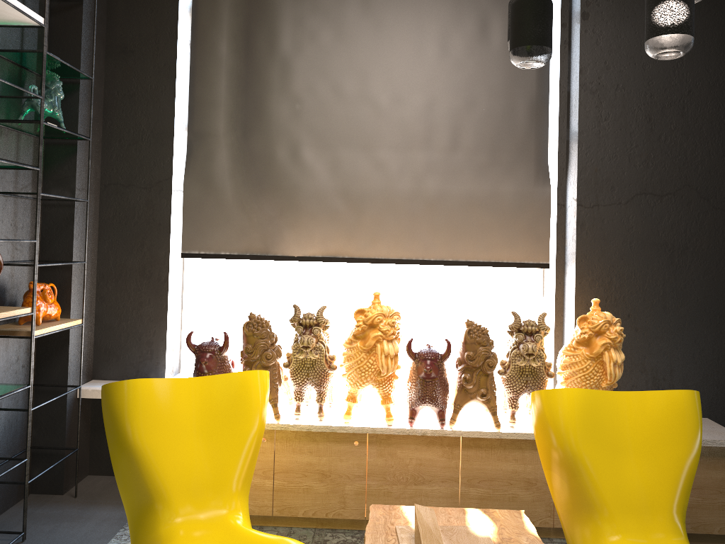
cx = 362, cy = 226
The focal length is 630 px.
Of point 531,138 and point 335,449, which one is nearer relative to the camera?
point 335,449

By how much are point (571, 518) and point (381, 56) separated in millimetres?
2610

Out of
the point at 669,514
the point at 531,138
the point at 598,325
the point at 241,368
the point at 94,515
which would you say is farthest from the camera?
the point at 241,368

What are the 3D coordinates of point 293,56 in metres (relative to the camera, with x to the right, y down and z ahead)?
(-0.41, -1.01, 3.73)

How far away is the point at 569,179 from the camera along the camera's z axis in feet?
11.8

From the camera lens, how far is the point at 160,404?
7.69ft

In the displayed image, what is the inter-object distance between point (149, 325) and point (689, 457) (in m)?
2.86

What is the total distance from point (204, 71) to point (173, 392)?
2.09 m

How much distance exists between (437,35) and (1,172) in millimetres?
2471

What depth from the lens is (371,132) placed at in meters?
3.72

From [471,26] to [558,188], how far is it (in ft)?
3.57

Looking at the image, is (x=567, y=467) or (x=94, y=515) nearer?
(x=567, y=467)

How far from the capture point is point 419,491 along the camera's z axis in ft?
10.0

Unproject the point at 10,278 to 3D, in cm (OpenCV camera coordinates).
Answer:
(-179, 27, 318)

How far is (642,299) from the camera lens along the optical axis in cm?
343

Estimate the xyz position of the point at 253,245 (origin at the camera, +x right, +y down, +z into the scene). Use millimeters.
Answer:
(-652, 112, 3731)

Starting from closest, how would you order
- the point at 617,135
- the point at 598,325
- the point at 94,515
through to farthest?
1. the point at 598,325
2. the point at 94,515
3. the point at 617,135

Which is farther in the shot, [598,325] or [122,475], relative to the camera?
[598,325]

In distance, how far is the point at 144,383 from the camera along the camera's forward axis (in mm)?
2318

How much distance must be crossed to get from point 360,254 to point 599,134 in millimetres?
1506

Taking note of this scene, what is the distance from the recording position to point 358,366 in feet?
9.86

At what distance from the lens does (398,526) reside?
2.44m

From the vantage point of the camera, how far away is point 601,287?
344 cm
